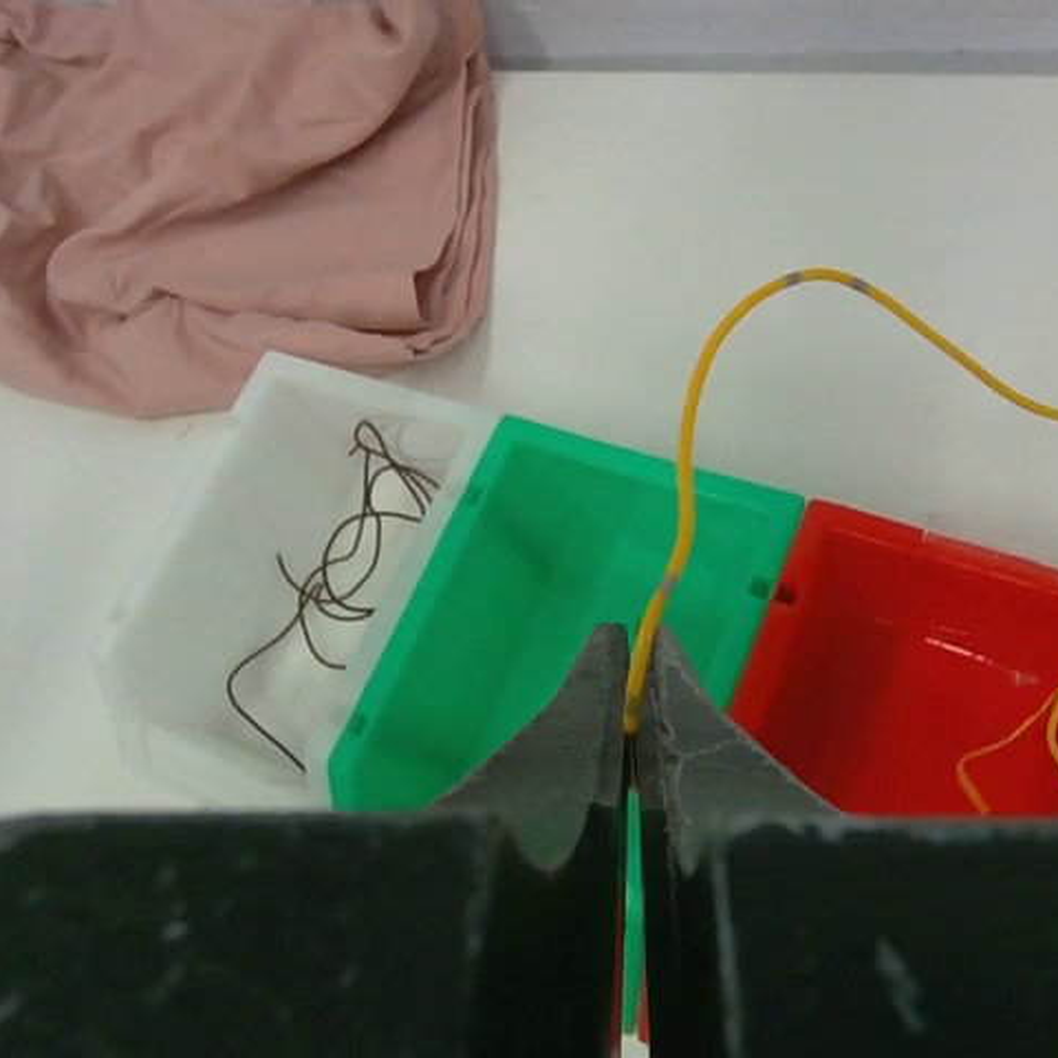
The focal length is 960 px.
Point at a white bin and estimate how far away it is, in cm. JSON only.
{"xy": [208, 605], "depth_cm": 40.2}
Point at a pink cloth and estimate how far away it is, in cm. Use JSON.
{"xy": [168, 188], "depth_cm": 52.3}
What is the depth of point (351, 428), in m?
0.419
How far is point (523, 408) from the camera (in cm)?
45.5
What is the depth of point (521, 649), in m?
0.401
